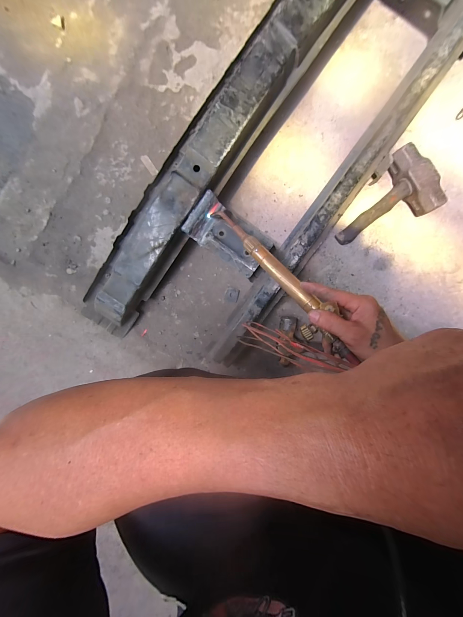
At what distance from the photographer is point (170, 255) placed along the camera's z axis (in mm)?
512

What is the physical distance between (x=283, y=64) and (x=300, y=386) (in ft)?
2.050

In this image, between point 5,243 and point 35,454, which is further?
point 5,243

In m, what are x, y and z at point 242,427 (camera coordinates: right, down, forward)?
(0.005, 0.053, 0.104)

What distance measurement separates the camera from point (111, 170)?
0.562m

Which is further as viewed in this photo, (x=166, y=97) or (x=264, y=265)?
(x=166, y=97)

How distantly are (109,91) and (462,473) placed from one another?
0.825 m

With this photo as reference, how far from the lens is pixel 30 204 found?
0.550 metres

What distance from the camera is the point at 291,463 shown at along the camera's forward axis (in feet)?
0.300

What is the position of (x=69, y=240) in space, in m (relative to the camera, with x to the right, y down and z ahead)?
(-0.391, -0.164, 0.563)

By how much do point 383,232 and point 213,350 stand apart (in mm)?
510

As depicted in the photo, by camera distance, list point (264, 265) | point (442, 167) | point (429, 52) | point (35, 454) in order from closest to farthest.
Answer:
point (35, 454), point (264, 265), point (429, 52), point (442, 167)

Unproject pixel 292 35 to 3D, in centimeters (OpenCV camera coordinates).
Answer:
(11.7, -52.6, 45.1)

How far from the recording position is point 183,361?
1.898ft

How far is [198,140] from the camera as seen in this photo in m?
0.454

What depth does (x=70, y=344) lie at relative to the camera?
539 mm

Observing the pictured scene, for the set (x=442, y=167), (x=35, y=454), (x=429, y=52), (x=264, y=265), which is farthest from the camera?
(x=442, y=167)

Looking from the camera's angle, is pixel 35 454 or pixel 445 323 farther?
pixel 445 323

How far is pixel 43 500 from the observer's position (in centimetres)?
12.1

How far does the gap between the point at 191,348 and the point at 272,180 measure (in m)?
0.459

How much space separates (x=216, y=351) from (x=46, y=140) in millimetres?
642

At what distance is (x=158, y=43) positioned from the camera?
0.548 metres

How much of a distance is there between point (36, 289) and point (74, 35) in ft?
1.974
